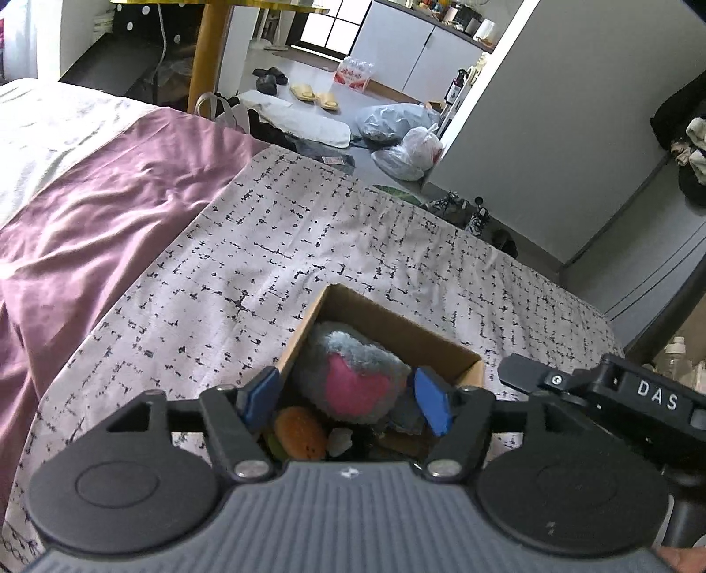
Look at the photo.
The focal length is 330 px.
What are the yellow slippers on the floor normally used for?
Wearing on the feet indoors
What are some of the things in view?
A bed, a cardboard box, a plush toy, slippers and plastic bags
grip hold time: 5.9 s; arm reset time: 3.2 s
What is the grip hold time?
5.9 s
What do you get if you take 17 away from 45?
Taking 17 away from 45 leaves 28.
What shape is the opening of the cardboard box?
Rectangular
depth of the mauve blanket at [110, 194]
About 347mm.
